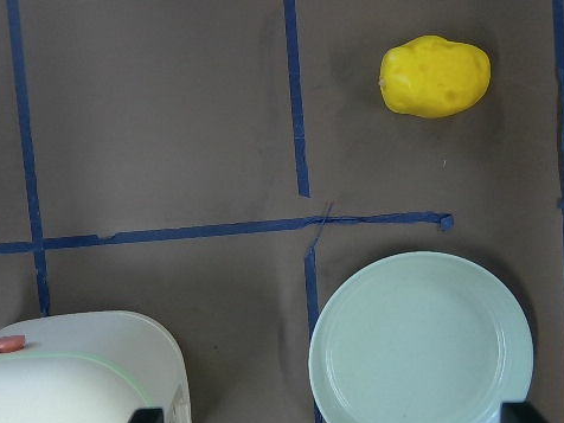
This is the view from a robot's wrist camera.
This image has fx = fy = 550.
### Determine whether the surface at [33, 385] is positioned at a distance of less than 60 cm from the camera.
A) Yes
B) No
A)

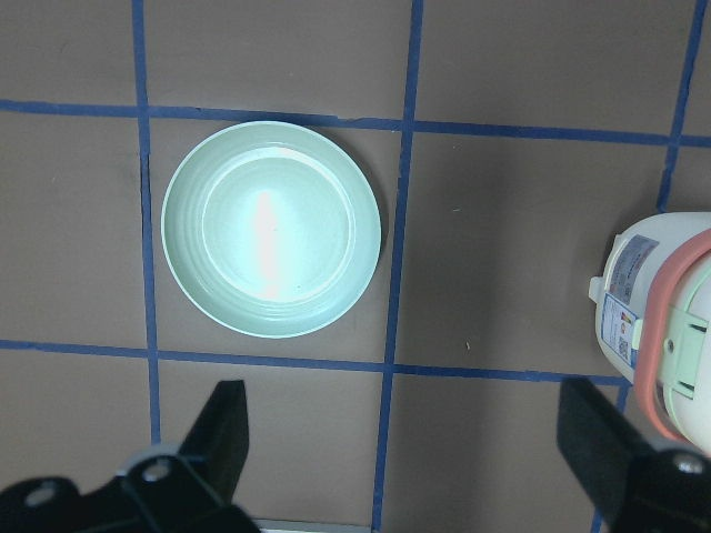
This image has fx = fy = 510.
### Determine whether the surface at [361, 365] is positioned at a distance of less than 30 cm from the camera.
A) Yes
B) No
B)

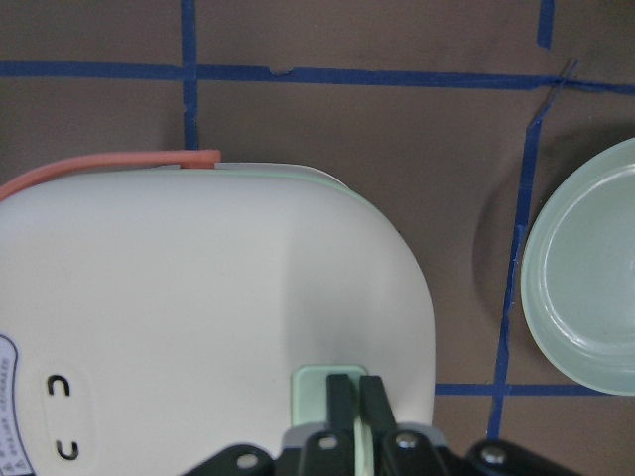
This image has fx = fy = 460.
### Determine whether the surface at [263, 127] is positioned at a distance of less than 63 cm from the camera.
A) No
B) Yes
B)

